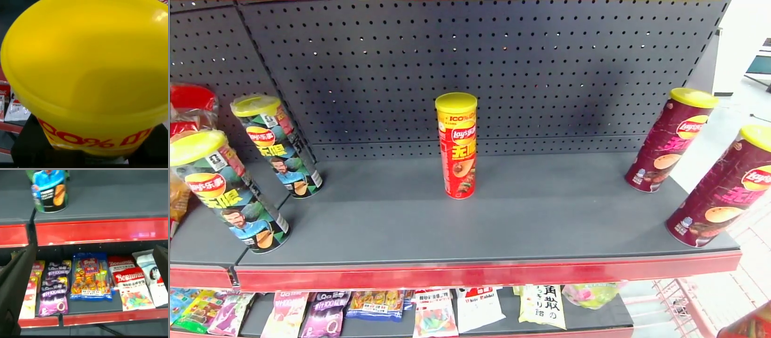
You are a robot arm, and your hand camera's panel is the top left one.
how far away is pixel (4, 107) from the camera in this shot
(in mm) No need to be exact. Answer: 682
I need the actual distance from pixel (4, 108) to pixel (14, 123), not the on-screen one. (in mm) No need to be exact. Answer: 85
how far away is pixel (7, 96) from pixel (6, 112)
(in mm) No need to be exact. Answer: 74
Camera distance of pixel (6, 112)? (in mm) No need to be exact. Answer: 684
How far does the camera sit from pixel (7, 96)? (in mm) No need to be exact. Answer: 703
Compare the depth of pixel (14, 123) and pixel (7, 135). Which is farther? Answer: pixel (7, 135)
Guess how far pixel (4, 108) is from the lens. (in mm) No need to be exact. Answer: 688
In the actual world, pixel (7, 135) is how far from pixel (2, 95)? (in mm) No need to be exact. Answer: 460
